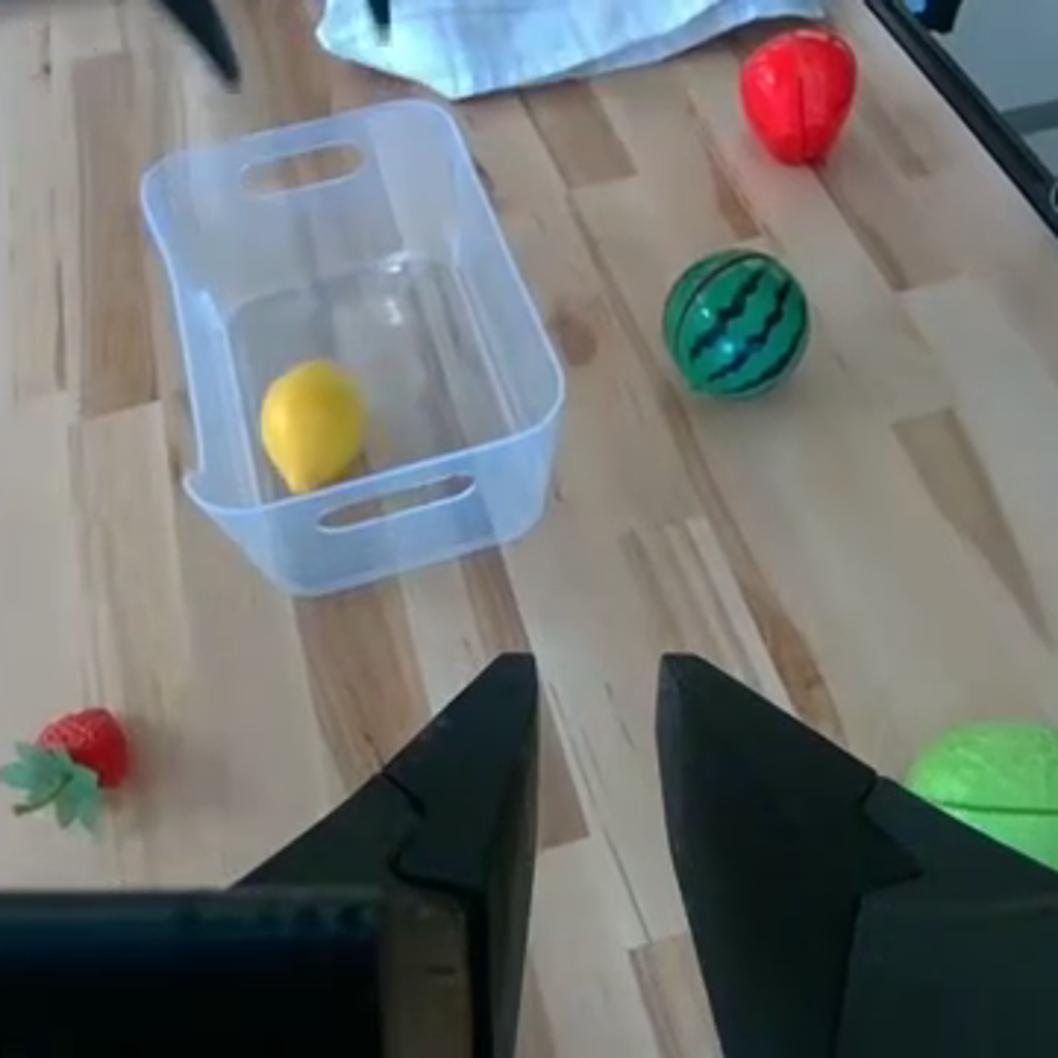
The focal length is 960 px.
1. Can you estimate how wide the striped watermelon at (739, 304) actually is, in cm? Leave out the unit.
5.9
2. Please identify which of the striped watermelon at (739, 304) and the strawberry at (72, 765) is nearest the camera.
strawberry
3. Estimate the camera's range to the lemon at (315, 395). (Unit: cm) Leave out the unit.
39.3
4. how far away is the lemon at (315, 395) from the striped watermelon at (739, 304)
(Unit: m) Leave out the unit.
0.179
